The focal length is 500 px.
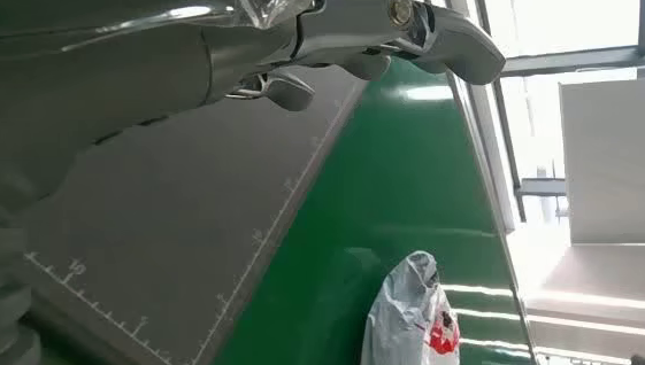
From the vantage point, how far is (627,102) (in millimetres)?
2676

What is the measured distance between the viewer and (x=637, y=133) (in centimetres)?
272.6

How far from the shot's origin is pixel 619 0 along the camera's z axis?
8.201ft

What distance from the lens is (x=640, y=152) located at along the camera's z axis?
276.2cm
